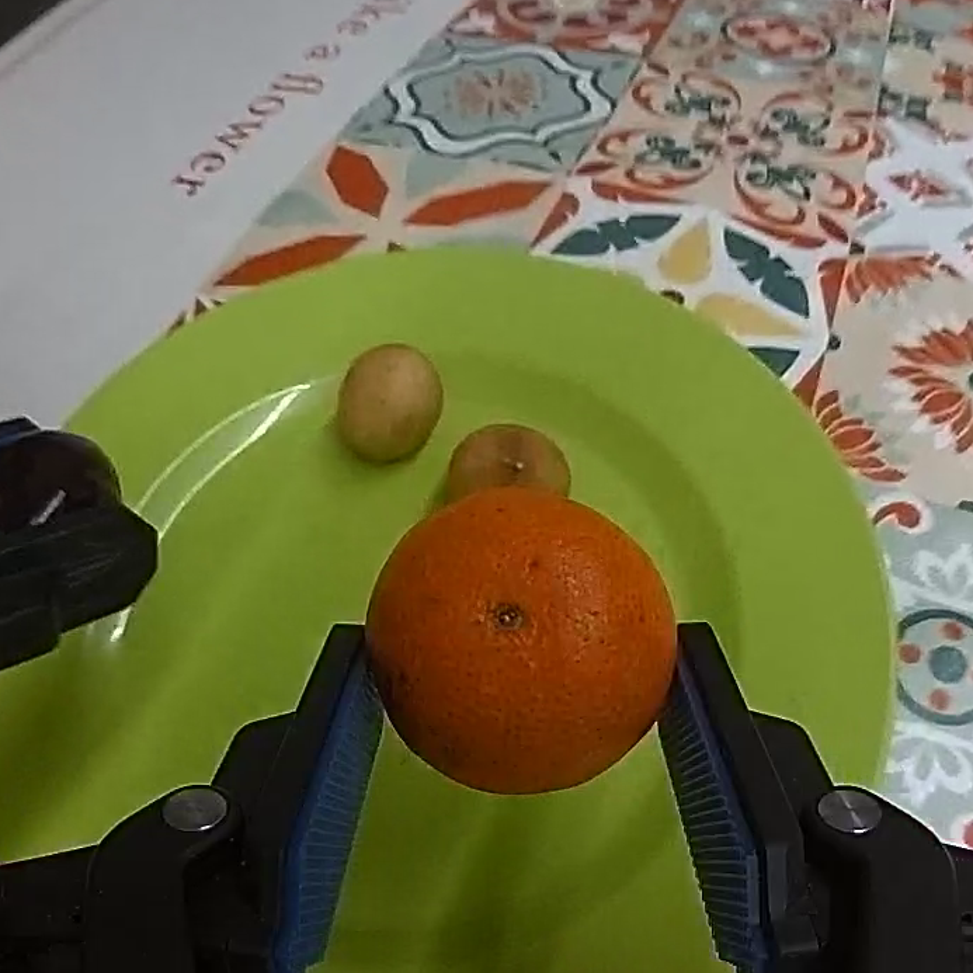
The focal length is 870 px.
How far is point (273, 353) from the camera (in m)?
0.233
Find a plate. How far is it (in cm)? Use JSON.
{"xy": [518, 956], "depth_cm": 14.1}
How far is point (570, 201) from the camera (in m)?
0.290
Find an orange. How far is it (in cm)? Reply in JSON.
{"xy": [518, 621], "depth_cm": 10.0}
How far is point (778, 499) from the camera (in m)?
0.192
